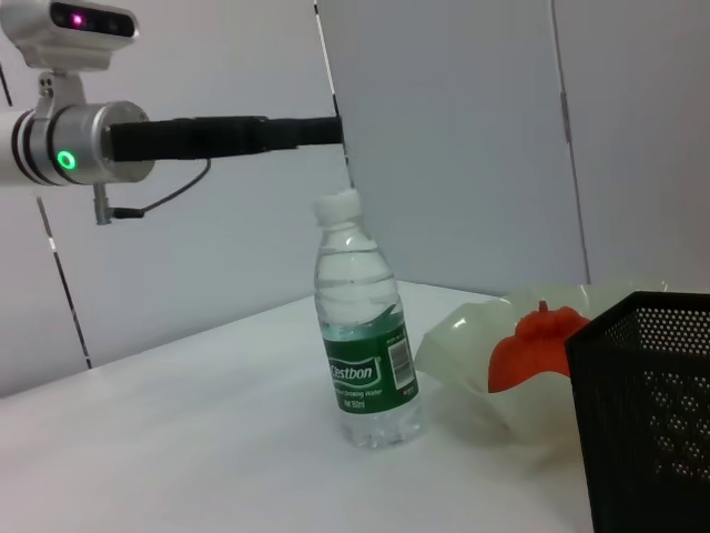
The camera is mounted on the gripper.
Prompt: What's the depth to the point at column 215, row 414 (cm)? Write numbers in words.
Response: Sixty centimetres

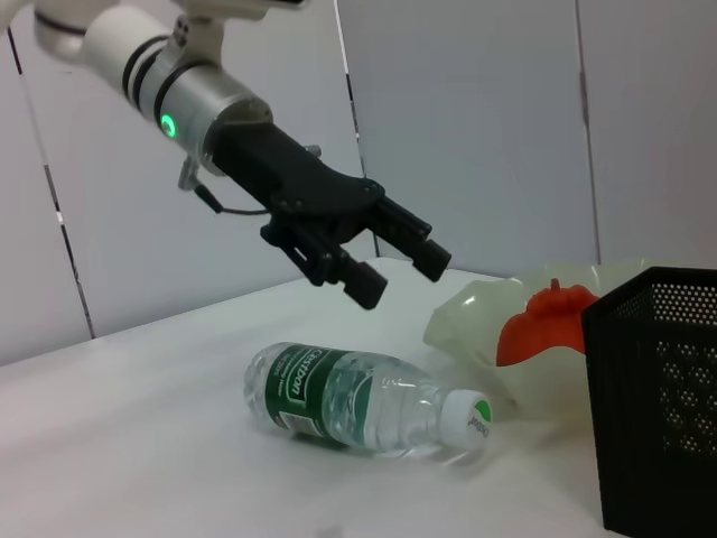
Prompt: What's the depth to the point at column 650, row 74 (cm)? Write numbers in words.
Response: Fifty-six centimetres

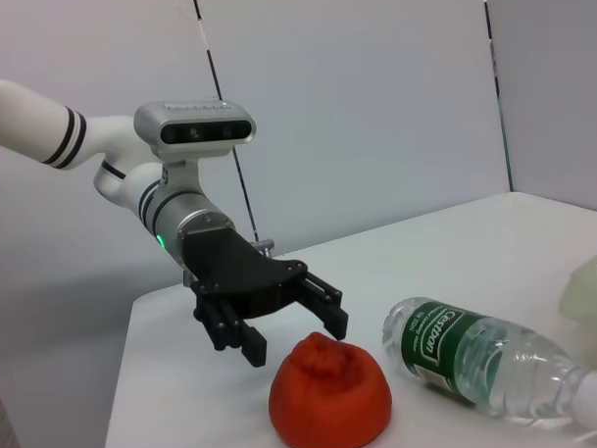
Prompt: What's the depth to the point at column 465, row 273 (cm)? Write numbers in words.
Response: Sixty-six centimetres

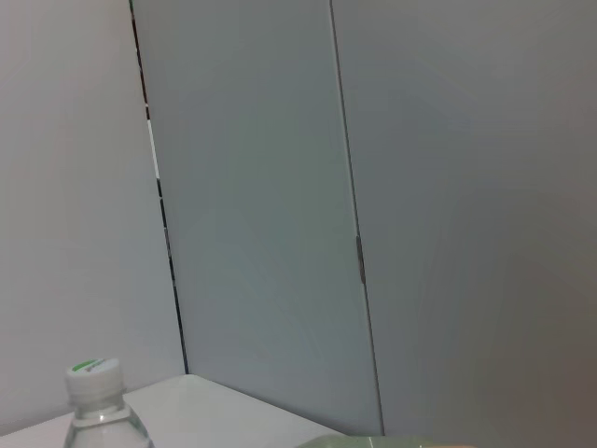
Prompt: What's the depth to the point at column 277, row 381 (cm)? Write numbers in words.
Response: Seventy centimetres

